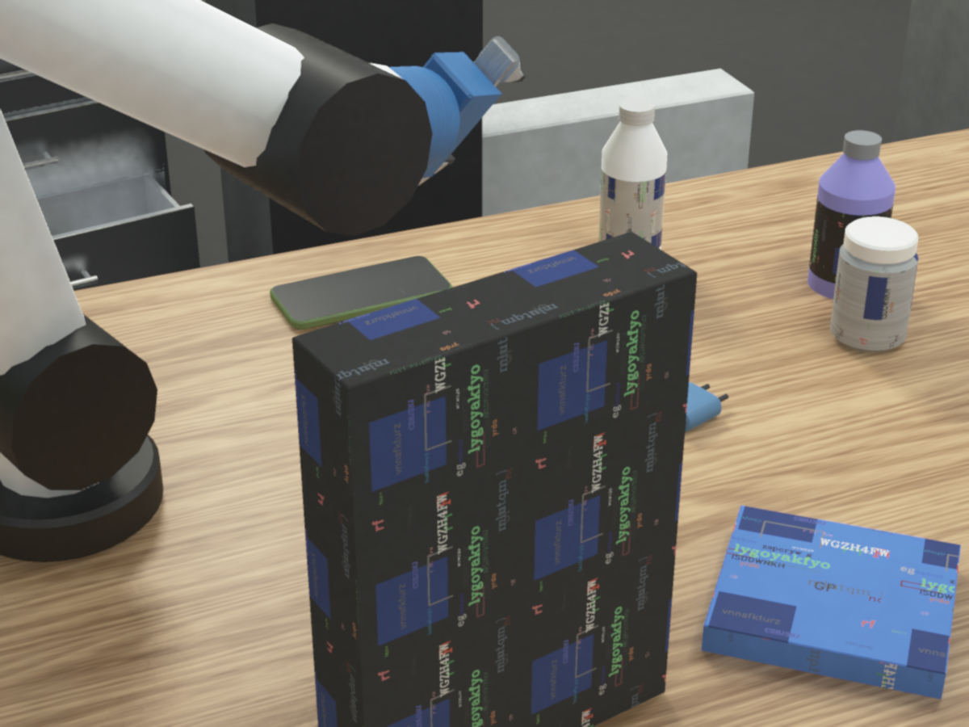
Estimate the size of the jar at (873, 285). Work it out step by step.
Actual size ≈ 10.8 cm
Endpoints: (864, 351), (884, 217)
Size in pixels = √((884 − 864)² + (351 − 217)²) = 135 px
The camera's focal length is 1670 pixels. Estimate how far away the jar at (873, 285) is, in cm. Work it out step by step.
Distance from the camera = focal length × actual size ÷ size in pixels = 1670 × 10.8 ÷ 135 = 133.6 cm
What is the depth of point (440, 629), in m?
0.87
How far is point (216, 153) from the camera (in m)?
1.05
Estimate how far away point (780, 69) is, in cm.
391.6
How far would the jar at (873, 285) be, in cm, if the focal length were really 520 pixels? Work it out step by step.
Distance from the camera = focal length × actual size ÷ size in pixels = 520 × 10.8 ÷ 135 = 41.6 cm
